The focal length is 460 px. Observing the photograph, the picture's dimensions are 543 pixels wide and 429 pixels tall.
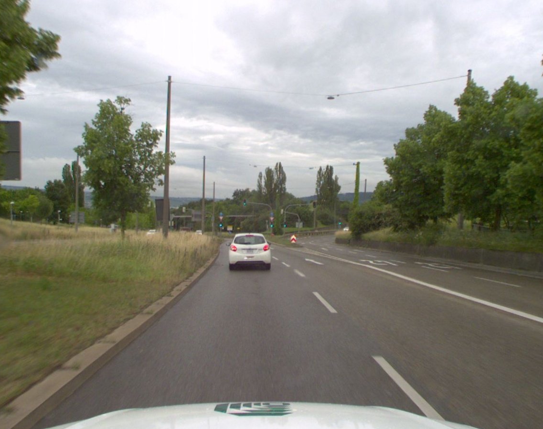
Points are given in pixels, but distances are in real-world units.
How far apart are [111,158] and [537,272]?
20.6 meters

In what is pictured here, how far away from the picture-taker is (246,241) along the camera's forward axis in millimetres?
17634

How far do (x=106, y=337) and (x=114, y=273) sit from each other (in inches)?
279

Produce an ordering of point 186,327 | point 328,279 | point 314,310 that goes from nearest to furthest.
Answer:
point 186,327, point 314,310, point 328,279

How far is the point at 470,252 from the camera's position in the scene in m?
26.8

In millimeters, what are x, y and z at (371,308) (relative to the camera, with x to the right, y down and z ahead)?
(1909, 1807, 9076)

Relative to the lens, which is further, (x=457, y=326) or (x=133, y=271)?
(x=133, y=271)

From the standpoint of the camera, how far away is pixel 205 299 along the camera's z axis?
10.3m

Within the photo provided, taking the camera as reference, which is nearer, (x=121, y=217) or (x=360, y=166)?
(x=121, y=217)

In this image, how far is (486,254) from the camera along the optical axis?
24975mm

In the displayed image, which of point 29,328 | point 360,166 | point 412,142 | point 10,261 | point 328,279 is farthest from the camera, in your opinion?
point 360,166

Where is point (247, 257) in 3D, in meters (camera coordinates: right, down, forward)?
(-0.99, 1.60, 17.43)

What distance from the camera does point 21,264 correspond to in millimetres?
12175

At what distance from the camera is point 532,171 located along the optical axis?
19.8 meters

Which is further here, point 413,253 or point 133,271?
point 413,253

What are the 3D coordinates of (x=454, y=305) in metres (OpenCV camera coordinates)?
(3.78, 1.88, 9.89)

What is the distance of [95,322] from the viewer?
262 inches

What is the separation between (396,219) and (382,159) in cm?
883

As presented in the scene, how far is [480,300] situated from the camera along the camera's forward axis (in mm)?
10529

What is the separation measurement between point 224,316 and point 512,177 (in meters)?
16.4

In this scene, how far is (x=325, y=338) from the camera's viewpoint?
256 inches

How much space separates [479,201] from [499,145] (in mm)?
3793

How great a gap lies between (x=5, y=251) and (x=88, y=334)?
874cm
